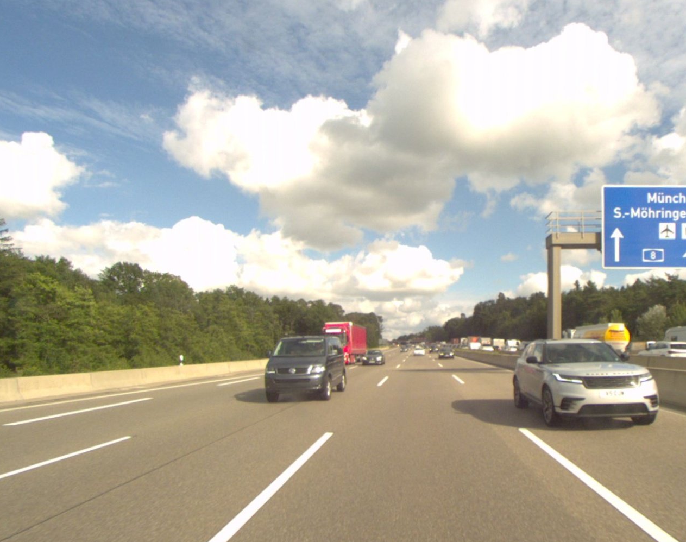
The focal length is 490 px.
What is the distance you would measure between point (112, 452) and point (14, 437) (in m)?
3.61

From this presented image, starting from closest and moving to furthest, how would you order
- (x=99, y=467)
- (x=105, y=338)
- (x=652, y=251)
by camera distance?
1. (x=99, y=467)
2. (x=652, y=251)
3. (x=105, y=338)

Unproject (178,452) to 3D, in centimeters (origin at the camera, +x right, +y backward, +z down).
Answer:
(-269, -849, 309)

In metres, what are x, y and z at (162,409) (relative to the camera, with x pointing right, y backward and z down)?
(-5.17, -15.16, 4.18)

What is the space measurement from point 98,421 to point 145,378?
1233 cm

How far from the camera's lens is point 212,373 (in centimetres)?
3157

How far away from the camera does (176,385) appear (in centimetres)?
2544

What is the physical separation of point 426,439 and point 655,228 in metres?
21.6

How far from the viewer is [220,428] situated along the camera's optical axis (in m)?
10.8

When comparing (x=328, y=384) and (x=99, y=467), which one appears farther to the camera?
(x=328, y=384)

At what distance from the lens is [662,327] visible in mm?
62979

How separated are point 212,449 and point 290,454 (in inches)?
63.7

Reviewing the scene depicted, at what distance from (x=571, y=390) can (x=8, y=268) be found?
5737 centimetres

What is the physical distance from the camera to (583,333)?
1844 inches

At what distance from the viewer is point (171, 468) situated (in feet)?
23.7

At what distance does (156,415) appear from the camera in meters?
13.8

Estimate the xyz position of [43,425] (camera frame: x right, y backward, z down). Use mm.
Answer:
(-7010, -12662, 3812)

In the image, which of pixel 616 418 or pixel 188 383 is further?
pixel 188 383

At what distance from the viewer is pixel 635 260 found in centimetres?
2354

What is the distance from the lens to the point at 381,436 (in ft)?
29.0

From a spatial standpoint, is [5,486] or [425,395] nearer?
[5,486]

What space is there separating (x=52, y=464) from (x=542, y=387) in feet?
30.1

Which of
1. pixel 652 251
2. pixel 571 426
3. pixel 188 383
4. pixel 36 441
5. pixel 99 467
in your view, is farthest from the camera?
pixel 188 383
